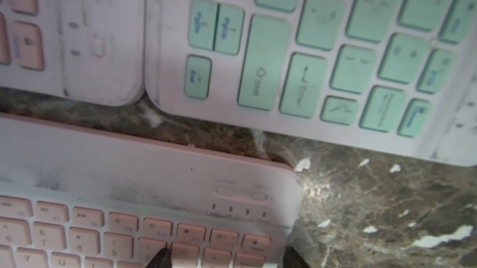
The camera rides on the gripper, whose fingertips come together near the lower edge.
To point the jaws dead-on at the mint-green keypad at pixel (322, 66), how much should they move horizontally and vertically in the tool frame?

36 millimeters right / 84 millimeters up

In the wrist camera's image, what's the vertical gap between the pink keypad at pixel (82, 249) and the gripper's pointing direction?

4 millimeters up

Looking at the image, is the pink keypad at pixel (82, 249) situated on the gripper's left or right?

left

